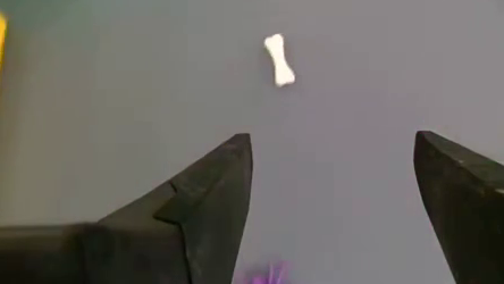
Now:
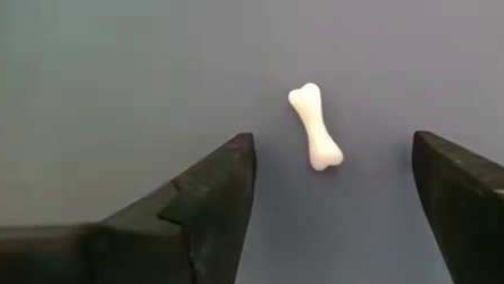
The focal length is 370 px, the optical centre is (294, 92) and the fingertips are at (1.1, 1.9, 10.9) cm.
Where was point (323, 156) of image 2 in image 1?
[283, 78]
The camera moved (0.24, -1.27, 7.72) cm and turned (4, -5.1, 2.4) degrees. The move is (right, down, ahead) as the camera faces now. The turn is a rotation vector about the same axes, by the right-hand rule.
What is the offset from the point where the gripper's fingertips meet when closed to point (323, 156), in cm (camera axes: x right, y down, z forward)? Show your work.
Match in image 1: (283, 78)
Lens distortion: small
Corrected for the turn = (283, 78) rotated by (-4, 5.1, -2.4) degrees = (316, 104)
Parallax in y = 104 - 156 = -52 px
Pixels from centre = 104 - 92 = 12 px
Depth = (focal length × move down - pixels from centre × move ahead) / parallax = (370 × (-1.27) - 12 × 7.72) / (-52) = (-469.9 - 92.64) / (-52) = -562.54 / (-52) = 10.8 cm
Right of the camera = (x - centre x) × depth / focal length = (323 - 294) × 10.8 / 370 = 0.8 cm
Down from the camera = (y - centre y) × depth / focal length = (156 - 92) × 10.8 / 370 = 1.9 cm
From the fingertips = (right, down, depth) - fingertips = (0.8, 1.9, 10.8) - (1.1, 1.9, 10.9) = (-0.3, 0.0, -0.1) cm
Would closing now pinch that exact spot? yes
